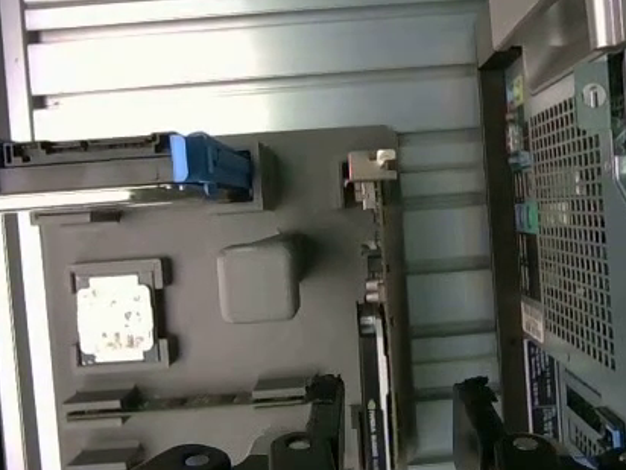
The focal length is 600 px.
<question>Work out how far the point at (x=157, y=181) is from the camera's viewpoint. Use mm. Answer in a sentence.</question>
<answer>The point at (x=157, y=181) appears at a camera distance of 219 mm.</answer>
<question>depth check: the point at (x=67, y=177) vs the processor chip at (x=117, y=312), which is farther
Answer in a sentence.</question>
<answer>Comparing how far the point at (x=67, y=177) and the processor chip at (x=117, y=312) are from the camera, the farther is the processor chip at (x=117, y=312).</answer>
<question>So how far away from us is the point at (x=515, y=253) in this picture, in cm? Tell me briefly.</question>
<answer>The depth of the point at (x=515, y=253) is 34.4 cm.</answer>
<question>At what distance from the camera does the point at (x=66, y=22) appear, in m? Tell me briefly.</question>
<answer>The point at (x=66, y=22) is at a depth of 0.377 m.</answer>
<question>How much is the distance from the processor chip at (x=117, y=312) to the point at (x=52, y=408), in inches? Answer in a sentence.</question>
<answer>Going straight from the processor chip at (x=117, y=312) to the point at (x=52, y=408) covers 3.3 in.</answer>
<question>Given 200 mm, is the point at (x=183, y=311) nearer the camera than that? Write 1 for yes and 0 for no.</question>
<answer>0</answer>
